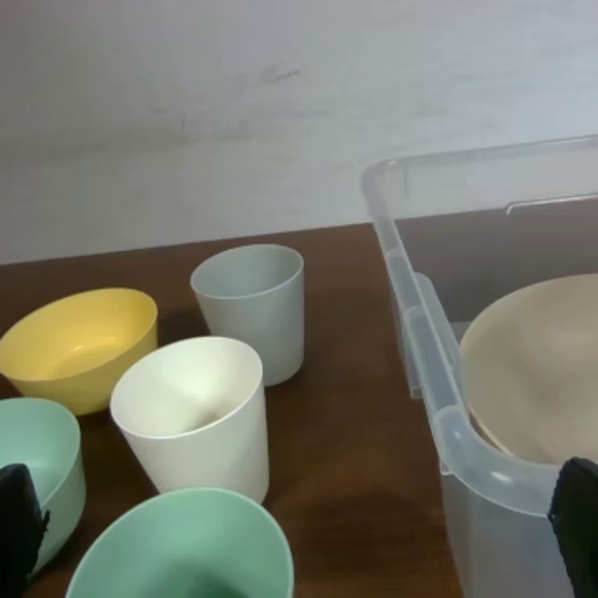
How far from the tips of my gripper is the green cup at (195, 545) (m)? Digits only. 0.142
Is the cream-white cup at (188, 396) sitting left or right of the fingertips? left
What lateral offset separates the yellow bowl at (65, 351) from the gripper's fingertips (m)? left: 0.196
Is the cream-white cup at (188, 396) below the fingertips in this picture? no
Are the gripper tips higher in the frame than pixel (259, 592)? yes
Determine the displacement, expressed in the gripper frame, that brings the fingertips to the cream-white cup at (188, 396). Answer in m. left: 0.065, then down: 0.113, then forward: 0.183
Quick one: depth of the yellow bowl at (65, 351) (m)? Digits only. 0.445
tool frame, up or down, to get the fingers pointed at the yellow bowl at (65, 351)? down
